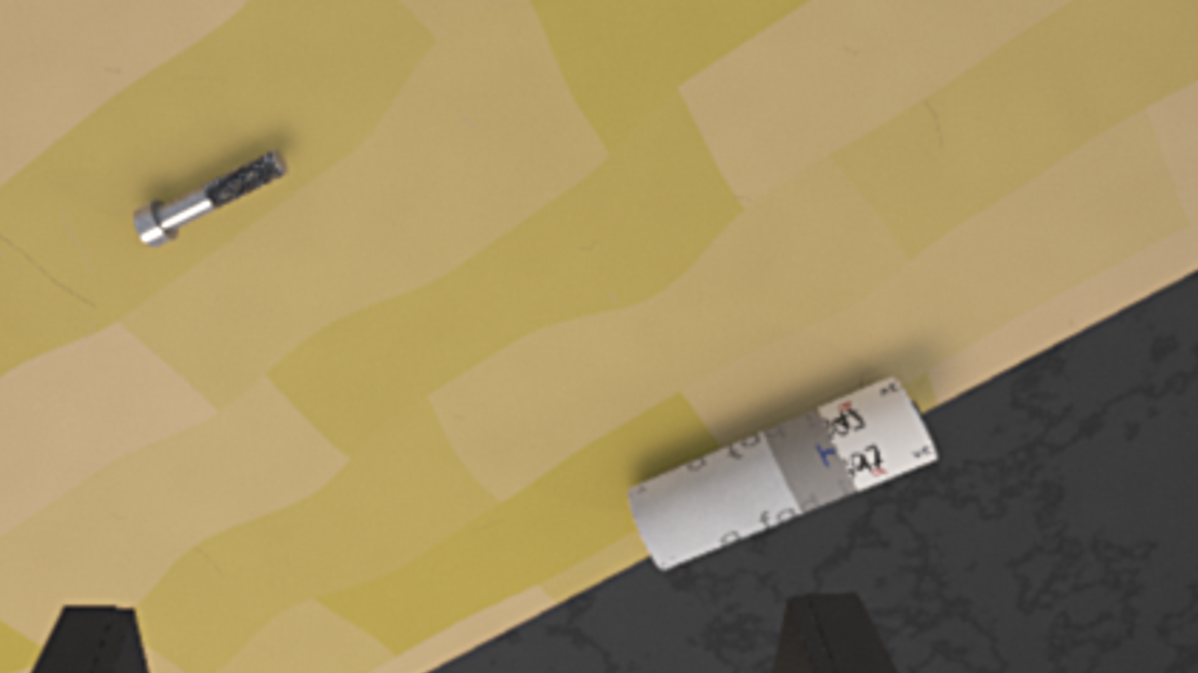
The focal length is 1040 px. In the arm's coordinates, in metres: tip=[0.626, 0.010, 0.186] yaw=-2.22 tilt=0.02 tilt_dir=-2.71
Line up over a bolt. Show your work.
Bolt: at (205, 200)
Where the gripper would land: (445, 178)
Gap right in the picture ≈ -0.049 m
Gap up in the picture ≈ 0.000 m
Picture right, in the arm's axes = (cos(yaw), sin(yaw)) = (cos(-2.22), sin(-2.22)) = (-0.605, -0.797)
Picture up, in the arm's axes = (-sin(yaw), cos(yaw)) = (0.797, -0.605)
Move = gap right * picture right + gap up * picture up = -0.049 * (-0.605, -0.797) + 0.000 * (0.797, -0.605) = (0.030, 0.039) m
Goal = tip + move = (0.626, 0.010) + (0.030, 0.039) = (0.656, 0.049) m
Distance to move = sqrt(0.030^2 + 0.039^2) = 0.049 m
Lined up before moving (within 0.02 m)? 0.049 >= 0.02, so no
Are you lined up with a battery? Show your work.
Battery: at (782, 472)
Where the gripper would land: (445, 178)
Gap right in the picture ≈ 0.078 m
Gap up in the picture ≈ -0.069 m
Picture right, in the arm's axes = (cos(yaw), sin(yaw)) = (cos(-2.22), sin(-2.22)) = (-0.605, -0.797)
Picture up, in the arm's axes = (-sin(yaw), cos(yaw)) = (0.797, -0.605)
Move = gap right * picture right + gap up * picture up = 0.078 * (-0.605, -0.797) + (-0.069) * (0.797, -0.605) = (-0.102, -0.020) m
Goal = tip + move = (0.626, 0.010) + (-0.102, -0.020) = (0.524, -0.010) m
Distance to move = sqrt((-0.102)^2 + (-0.020)^2) = 0.104 m
Lined up (within 0.02 m)? 0.104 >= 0.02, so no
